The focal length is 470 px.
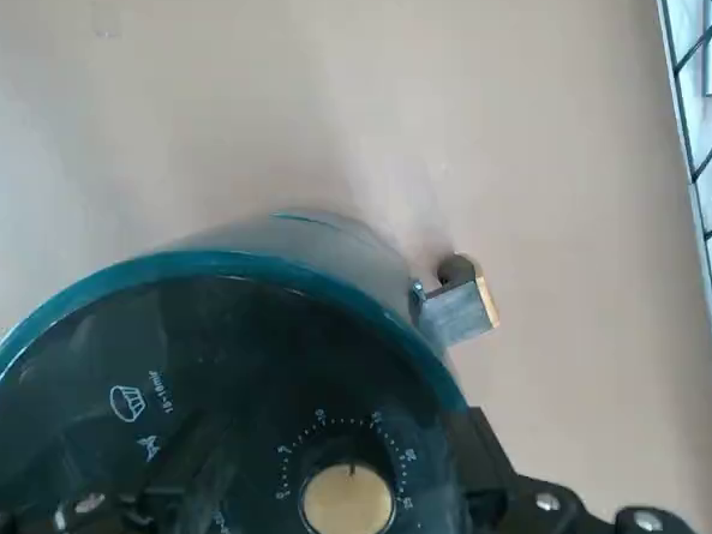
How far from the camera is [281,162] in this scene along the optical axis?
1.368 feet

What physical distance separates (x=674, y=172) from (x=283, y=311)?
0.412 metres

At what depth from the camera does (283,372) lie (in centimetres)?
17.3

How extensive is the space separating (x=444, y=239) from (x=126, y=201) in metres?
0.290

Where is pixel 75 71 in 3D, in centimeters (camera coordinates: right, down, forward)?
(-24.3, -16.9, 40.8)

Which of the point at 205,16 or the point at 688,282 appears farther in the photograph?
the point at 688,282

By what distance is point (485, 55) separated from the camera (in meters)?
0.401

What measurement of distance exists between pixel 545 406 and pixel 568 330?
0.079 metres

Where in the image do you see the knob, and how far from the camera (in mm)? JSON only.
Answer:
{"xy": [349, 503], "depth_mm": 159}

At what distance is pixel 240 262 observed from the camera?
0.169 m

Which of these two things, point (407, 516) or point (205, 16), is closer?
point (407, 516)

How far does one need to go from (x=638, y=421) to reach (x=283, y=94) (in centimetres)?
46.1

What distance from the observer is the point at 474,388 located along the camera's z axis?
44.6 centimetres

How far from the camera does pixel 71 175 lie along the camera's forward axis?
0.421 meters

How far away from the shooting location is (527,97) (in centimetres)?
40.6

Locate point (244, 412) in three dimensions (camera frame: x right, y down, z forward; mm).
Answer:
(-42, 55, 174)

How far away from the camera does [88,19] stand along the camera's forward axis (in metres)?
0.402

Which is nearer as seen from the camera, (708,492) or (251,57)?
(251,57)
